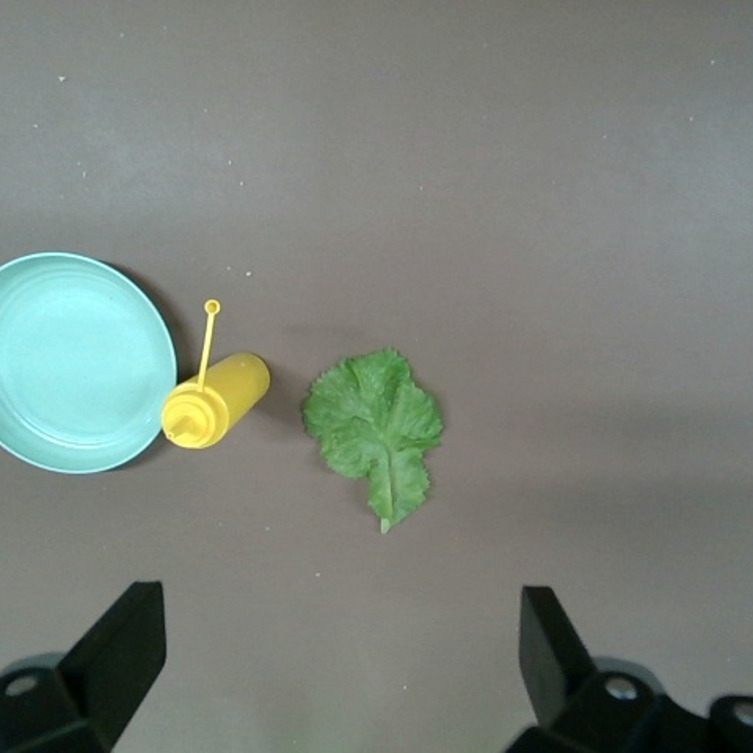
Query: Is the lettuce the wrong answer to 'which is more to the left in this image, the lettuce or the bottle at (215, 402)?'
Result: yes
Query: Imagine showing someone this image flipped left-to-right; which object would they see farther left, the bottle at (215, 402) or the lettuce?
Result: the lettuce
